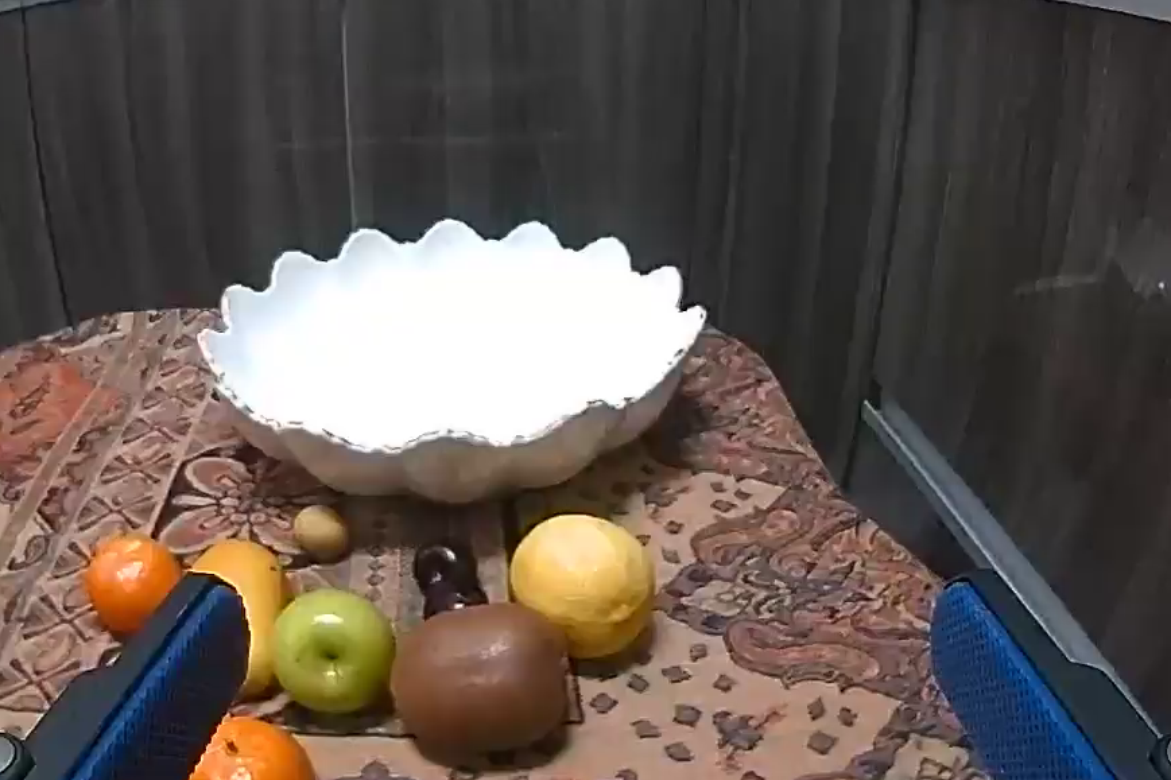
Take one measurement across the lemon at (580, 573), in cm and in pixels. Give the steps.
Actual size: about 6.2 cm
Edges: (534, 526), (644, 639)
Size in the image = sqrt((644 - 534)^2 + (639 - 526)^2) = 158 px
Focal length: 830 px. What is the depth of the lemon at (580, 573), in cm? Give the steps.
Depth = focal length * actual size / size in the image = 830 * 6.2 / 158 = 32.6 cm
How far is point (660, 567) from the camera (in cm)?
36.8
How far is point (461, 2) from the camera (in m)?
0.835
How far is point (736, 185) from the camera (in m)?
0.949
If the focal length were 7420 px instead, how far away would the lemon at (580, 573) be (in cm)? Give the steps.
Depth = focal length * actual size / size in the image = 7420 * 6.2 / 158 = 291.2 cm
